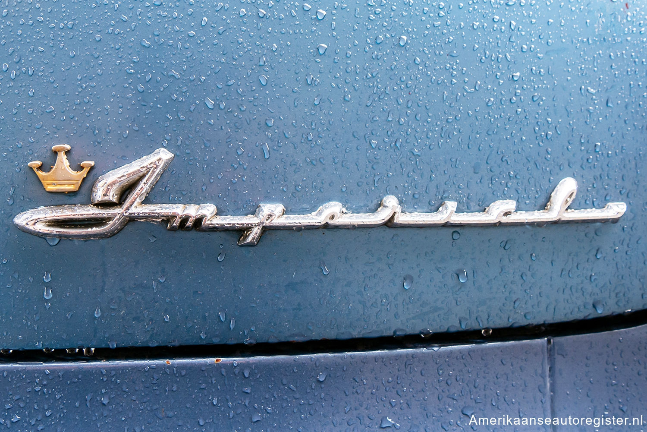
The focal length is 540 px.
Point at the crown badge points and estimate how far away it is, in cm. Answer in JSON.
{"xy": [61, 172], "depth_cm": 23.9}
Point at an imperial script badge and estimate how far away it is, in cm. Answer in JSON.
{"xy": [267, 216], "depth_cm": 24.8}
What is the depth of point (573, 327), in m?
0.280
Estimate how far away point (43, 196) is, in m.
0.242
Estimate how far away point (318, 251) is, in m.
0.257
